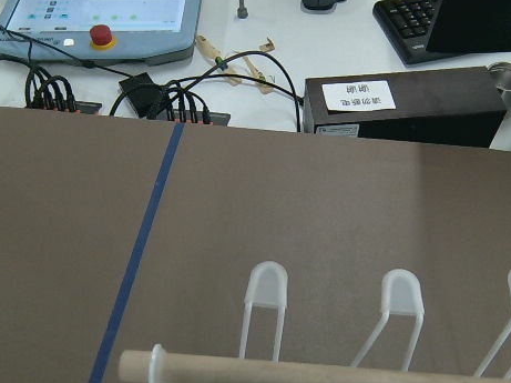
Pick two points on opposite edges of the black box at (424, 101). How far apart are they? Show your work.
Actual span ≈ 23.2 cm
Endpoints: (305, 93), (505, 108)
Span in pixels = √((505 − 305)² + (108 − 93)²) = 201 px
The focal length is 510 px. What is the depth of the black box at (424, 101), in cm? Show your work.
Depth = focal length × actual span / span in pixels = 510 × 23.2 / 201 = 58.9 cm
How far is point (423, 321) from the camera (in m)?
0.414
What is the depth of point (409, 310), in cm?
24.8
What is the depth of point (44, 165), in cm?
50.6
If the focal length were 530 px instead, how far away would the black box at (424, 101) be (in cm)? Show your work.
Depth = focal length × actual span / span in pixels = 530 × 23.2 / 201 = 61.2 cm
